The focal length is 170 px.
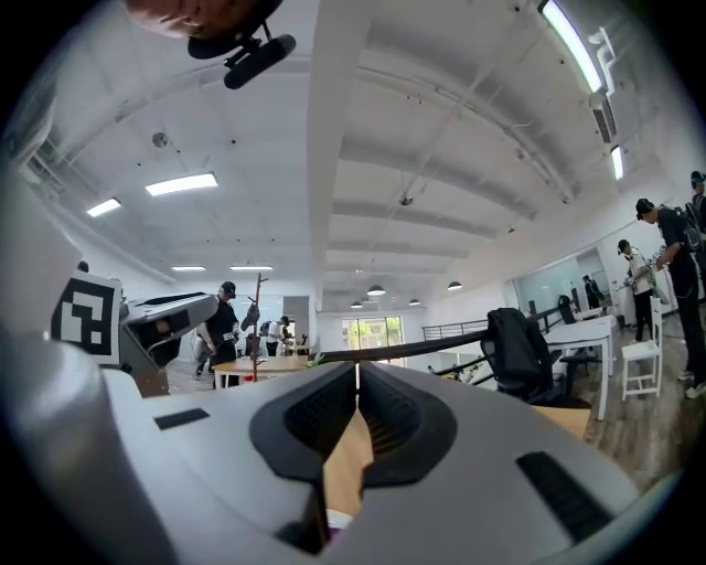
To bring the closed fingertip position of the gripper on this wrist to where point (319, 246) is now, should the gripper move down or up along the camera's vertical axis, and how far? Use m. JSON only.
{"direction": "up", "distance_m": 0.461}

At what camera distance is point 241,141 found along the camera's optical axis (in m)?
1.67

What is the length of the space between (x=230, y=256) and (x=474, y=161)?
694.3cm

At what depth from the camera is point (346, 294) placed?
663.2 centimetres

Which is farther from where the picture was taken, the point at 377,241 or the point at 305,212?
the point at 377,241

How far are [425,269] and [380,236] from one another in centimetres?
291.0

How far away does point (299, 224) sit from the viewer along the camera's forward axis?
3.76 metres

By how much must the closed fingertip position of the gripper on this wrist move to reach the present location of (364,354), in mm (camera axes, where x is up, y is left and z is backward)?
(-369, -59, -795)

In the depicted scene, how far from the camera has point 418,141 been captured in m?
1.90

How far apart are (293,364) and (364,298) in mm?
5019

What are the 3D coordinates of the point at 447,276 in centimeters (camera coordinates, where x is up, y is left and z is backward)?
(17.1, -367.7, -618.6)

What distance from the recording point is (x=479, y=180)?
2.43 m

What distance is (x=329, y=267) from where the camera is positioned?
559.4 centimetres

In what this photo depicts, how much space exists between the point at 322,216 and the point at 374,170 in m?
1.74

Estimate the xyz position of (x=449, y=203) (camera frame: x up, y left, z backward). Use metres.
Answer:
(1.691, -2.062, -3.187)

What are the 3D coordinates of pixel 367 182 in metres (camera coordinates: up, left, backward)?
(1.742, -0.222, -2.710)

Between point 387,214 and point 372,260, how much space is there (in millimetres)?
1954

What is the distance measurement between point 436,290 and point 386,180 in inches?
205.01

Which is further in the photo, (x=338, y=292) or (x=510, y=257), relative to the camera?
(x=338, y=292)

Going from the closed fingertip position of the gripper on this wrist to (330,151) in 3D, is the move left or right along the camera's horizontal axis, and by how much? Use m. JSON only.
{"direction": "left", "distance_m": 0.138}

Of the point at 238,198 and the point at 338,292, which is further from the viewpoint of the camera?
the point at 338,292

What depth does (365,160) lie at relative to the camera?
6.946 feet

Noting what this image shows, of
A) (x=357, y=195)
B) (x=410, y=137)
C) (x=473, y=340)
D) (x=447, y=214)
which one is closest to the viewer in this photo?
(x=473, y=340)

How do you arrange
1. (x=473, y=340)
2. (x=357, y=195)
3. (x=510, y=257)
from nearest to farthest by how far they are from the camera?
(x=473, y=340)
(x=357, y=195)
(x=510, y=257)

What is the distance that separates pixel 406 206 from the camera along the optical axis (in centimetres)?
336.1

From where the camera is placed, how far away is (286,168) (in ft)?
7.48

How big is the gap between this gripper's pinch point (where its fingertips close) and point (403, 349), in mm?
998
